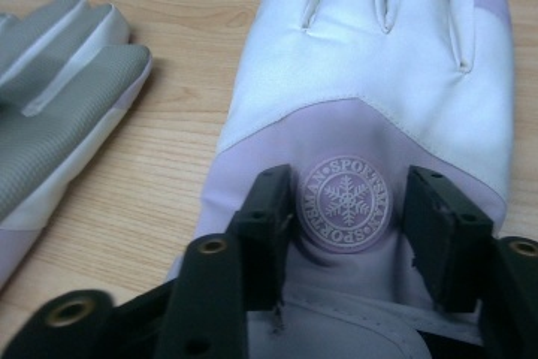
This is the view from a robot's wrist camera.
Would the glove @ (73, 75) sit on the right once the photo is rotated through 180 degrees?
yes
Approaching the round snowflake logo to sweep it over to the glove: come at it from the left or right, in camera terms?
right
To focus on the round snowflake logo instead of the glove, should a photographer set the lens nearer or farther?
nearer
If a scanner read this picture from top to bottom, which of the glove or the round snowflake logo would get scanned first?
the glove
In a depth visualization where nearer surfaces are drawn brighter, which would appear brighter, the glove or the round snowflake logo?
the round snowflake logo
